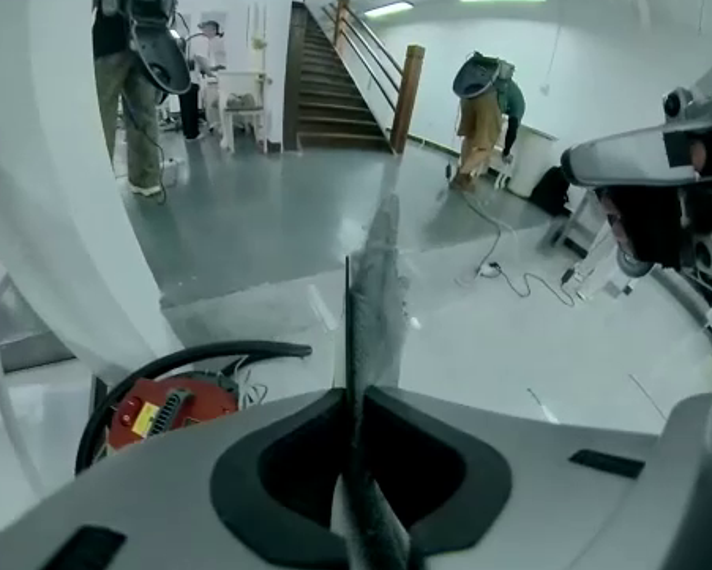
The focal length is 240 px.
### distance camera the vacuum cleaner at (x=166, y=408)
Report lengths in feet.
about 1 ft

### Any idea how far the vacuum cleaner at (x=166, y=408) is from point (x=490, y=319) in feet?
about 5 ft

### What's the front-to-back distance from point (x=166, y=423) to point (x=153, y=204), relative to the camera in feet?
about 2 ft

### In terms of distance from the camera, by what margin does point (x=392, y=82) exceed point (x=217, y=183) in feet?
about 4 ft

### the camera and point (x=324, y=157) more than 4.2 ft apart?
yes

### Estimate the camera's range to point (x=439, y=299). Report lengths in feet.
about 4 ft

